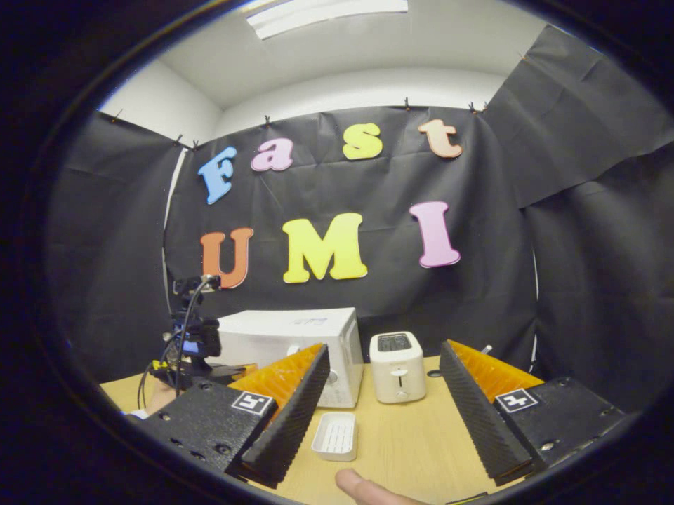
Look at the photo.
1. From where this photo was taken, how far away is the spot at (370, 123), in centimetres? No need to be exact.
103cm
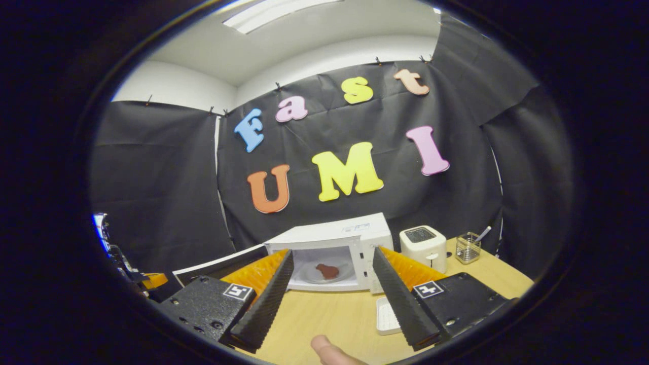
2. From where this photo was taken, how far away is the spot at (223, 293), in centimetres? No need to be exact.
6cm
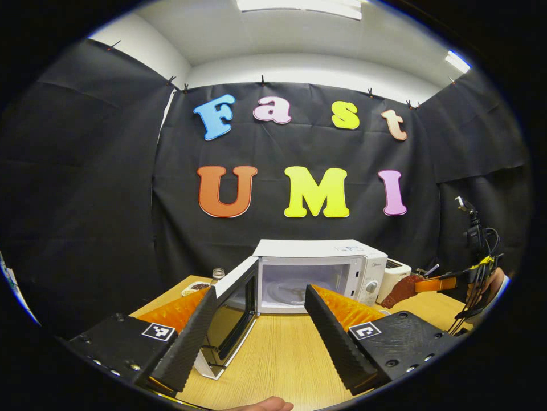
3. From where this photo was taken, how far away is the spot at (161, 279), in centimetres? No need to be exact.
75cm
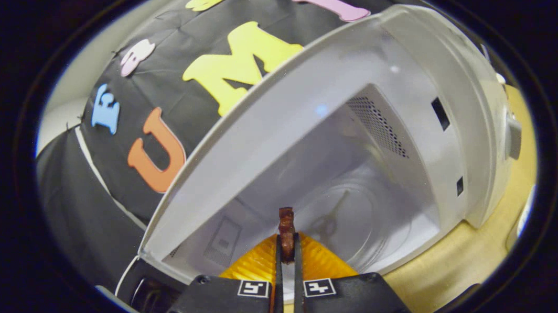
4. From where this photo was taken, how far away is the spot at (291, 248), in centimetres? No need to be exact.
10cm
